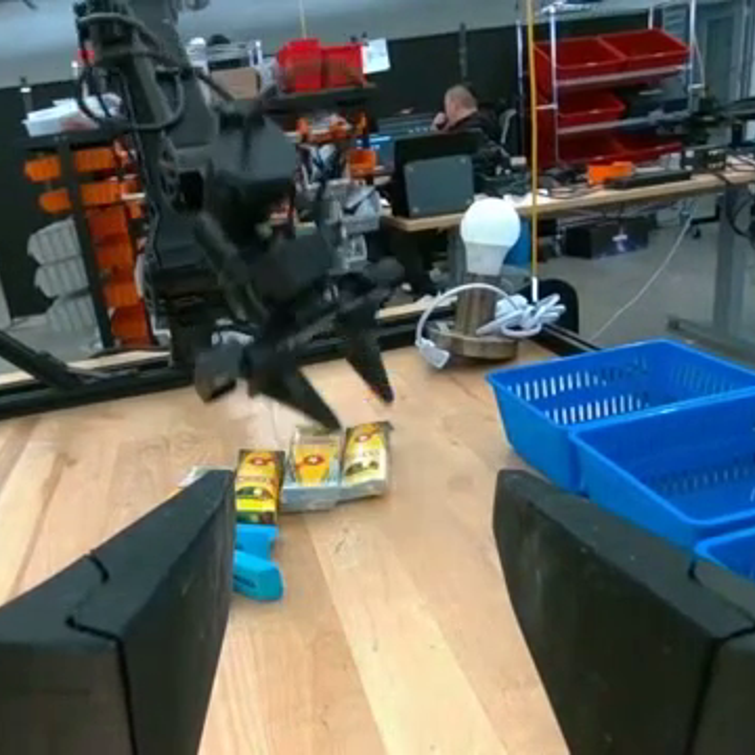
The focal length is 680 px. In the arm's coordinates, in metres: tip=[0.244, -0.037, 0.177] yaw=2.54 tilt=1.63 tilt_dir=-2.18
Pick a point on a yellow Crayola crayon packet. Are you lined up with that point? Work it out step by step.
Yellow Crayola crayon packet: at (311, 489)
Where the gripper would land if lowered straight down: below the image
Error right in the image ≈ -0.024 m
Error up in the image ≈ 0.314 m
Image right, in the arm's axes = (cos(yaw), sin(yaw)) = (cos(2.54), sin(2.54)) = (-0.824, 0.566)
Image up, in the arm's axes = (-sin(yaw), cos(yaw)) = (-0.566, -0.824)
Move = error right × image right + error up × image up = -0.024 × (-0.824, 0.566) + 0.314 × (-0.566, -0.824) = (-0.158, -0.272) m
New position = tip + move = (0.244, -0.037) + (-0.158, -0.272) = (0.086, -0.309) m
Distance to move = √((-0.158)² + (-0.272)²) = 0.315 m
Lined up (within 0.02 m)? 0.315 ≥ 0.02, so no
